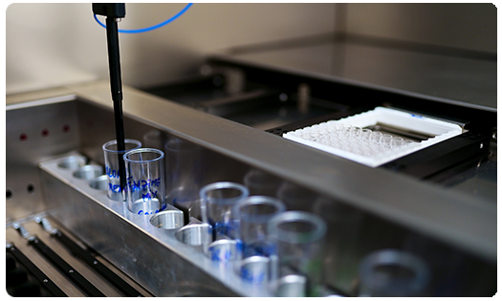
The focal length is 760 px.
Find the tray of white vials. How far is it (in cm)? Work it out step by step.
Location: (375, 136)
Opposite edges: (285, 138), (461, 130)
Apparent size = √((461 − 285)² + (138 − 130)²) = 176 px
Physical size ≈ 12.1 cm
Distance from the camera = focal length × physical size ÷ apparent size = 760 × 12.1 ÷ 176 = 52.2 cm
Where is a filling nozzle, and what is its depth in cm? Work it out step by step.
Location: (114, 68)
Opposite edges: (110, 3), (123, 196)
Apparent size = √((123 − 110)² + (196 − 3)²) = 193 px
Physical size ≈ 13.0 cm
Distance from the camera = focal length × physical size ÷ apparent size = 760 × 13.0 ÷ 193 = 51.2 cm
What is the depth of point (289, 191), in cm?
44.5
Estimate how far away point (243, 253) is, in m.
0.457
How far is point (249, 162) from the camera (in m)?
0.459
